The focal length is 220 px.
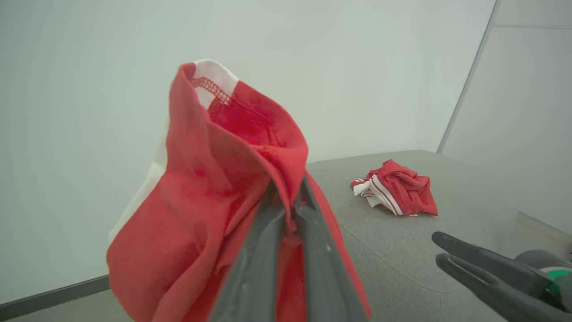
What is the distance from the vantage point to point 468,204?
625 millimetres

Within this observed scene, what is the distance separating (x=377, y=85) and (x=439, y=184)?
452mm

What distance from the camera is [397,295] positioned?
0.382m

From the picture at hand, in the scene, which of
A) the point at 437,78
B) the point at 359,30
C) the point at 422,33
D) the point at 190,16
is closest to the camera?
the point at 190,16

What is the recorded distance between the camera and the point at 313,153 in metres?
0.841

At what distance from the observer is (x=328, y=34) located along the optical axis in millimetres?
660

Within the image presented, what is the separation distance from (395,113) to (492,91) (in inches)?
19.41

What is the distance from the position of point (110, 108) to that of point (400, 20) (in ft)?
3.209

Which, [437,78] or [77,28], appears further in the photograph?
[437,78]

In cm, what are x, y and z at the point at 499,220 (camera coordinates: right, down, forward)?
(60.0, 14.3, 58.5)

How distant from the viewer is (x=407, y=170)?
47.0cm

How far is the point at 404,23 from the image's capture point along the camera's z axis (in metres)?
0.821

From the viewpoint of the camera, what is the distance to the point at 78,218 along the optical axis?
0.474 meters

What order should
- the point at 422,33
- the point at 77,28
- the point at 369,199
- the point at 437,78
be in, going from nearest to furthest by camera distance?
1. the point at 77,28
2. the point at 369,199
3. the point at 422,33
4. the point at 437,78

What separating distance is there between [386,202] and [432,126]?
115.5 cm

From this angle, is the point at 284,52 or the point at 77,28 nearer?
the point at 77,28

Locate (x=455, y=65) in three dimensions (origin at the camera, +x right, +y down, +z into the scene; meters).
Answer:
(0.959, -0.594, 1.200)

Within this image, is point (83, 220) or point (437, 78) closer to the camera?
point (83, 220)

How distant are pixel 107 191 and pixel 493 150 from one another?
1573 mm

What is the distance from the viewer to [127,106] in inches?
17.72

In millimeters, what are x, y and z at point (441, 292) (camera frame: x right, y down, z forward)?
(271, 215, 369)

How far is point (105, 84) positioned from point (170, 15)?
0.628 ft

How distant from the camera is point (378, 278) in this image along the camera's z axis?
1.337 feet
